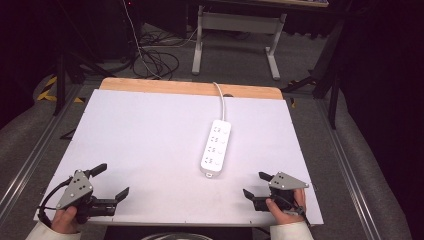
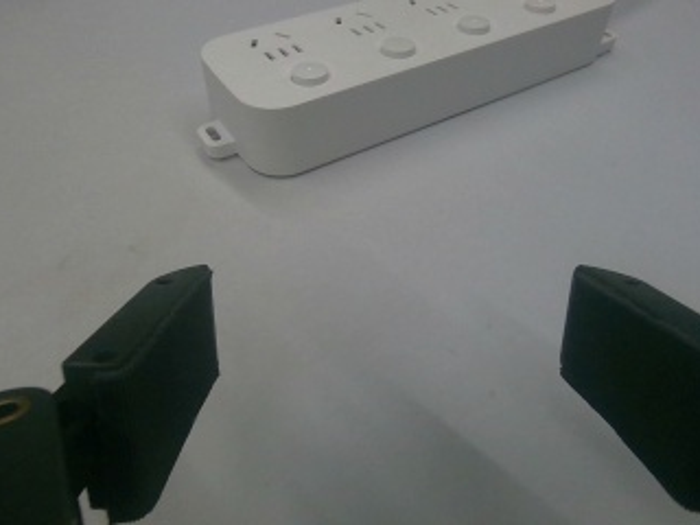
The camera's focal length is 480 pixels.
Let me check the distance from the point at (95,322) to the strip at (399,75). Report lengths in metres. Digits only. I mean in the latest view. 0.141
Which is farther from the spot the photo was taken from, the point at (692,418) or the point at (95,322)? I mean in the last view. point at (95,322)
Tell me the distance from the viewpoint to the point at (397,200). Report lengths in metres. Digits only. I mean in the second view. 0.185
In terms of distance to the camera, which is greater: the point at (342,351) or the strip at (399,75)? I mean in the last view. strip at (399,75)
